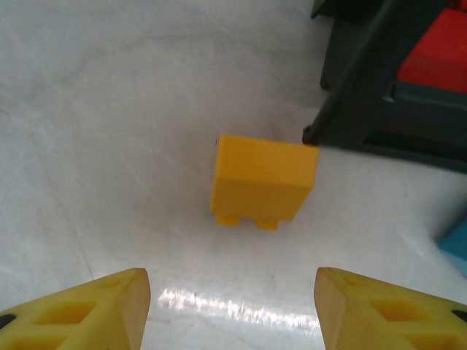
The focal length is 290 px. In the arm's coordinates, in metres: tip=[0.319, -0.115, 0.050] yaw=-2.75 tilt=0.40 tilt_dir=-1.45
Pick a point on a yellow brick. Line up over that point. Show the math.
Yellow brick: pixel (263, 180)
Where the gripper would land: (222, 252)
Gap right in the image ~ 0.010 m
Gap up in the image ~ 0.034 m
Image right, in the arm's axes = (cos(yaw), sin(yaw)) = (cos(-2.75), sin(-2.75)) = (-0.924, -0.382)
Image up, in the arm's axes = (-sin(yaw), cos(yaw)) = (0.382, -0.924)
Move = gap right * image right + gap up * image up = 0.010 * (-0.924, -0.382) + 0.034 * (0.382, -0.924) = (0.004, -0.035) m
New position = tip + move = (0.319, -0.115) + (0.004, -0.035) = (0.323, -0.150) m
Length of the move = sqrt(0.004**2 + (-0.035)**2) = 0.035 m
Lined up before moving (within 0.02 m)? 0.035 >= 0.02, so no
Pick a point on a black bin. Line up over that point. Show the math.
Black bin: pixel (365, 87)
Where the gripper would land: (222, 252)
Gap right in the image ~ 0.030 m
Gap up in the image ~ 0.058 m
Image right, in the arm's axes = (cos(yaw), sin(yaw)) = (cos(-2.75), sin(-2.75)) = (-0.924, -0.382)
Image up, in the arm's axes = (-sin(yaw), cos(yaw)) = (0.382, -0.924)
Move = gap right * image right + gap up * image up = 0.030 * (-0.924, -0.382) + 0.058 * (0.382, -0.924) = (-0.006, -0.065) m
New position = tip + move = (0.319, -0.115) + (-0.006, -0.065) = (0.313, -0.180) m
Length of the move = sqrt((-0.006)**2 + (-0.065)**2) = 0.065 m
Lined up before moving (within 0.02 m)? 0.065 >= 0.02, so no
